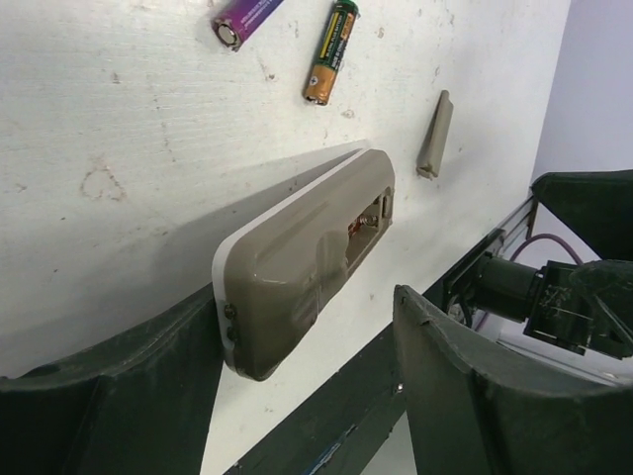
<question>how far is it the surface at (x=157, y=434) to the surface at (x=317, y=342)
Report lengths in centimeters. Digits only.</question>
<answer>15.6</answer>
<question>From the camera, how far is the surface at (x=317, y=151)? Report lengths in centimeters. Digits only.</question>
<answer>19.3</answer>
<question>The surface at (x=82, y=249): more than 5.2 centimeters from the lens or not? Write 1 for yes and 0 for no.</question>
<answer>1</answer>
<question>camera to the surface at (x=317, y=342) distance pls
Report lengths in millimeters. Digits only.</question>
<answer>238</answer>
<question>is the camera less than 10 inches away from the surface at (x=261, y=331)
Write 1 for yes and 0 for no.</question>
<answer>1</answer>
